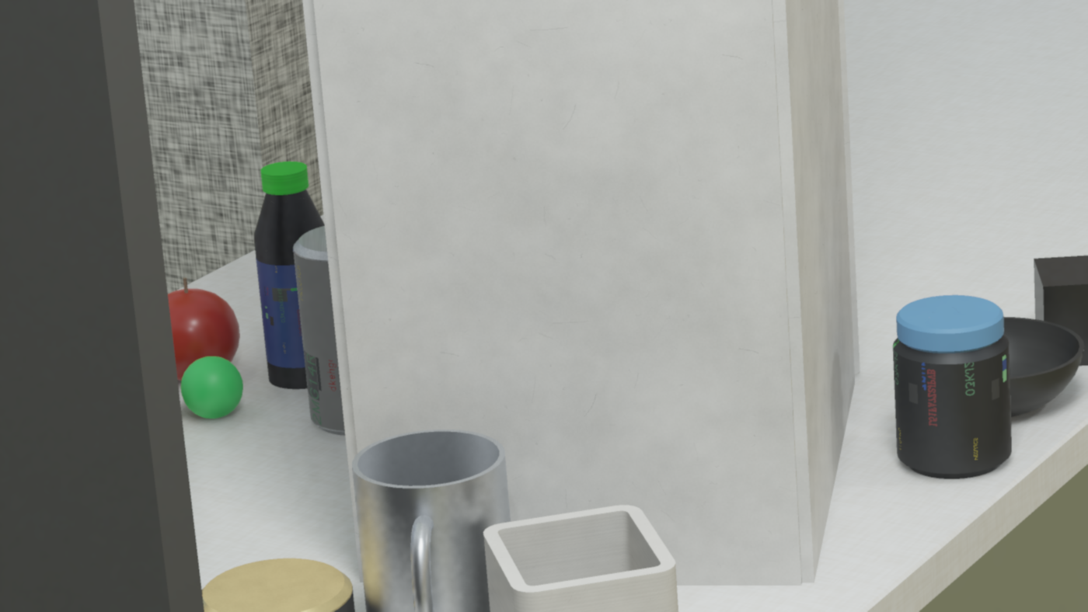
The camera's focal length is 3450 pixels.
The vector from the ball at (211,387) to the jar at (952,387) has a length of 48 cm.
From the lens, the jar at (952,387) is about 200 cm away.
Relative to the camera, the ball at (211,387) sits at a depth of 218 cm.
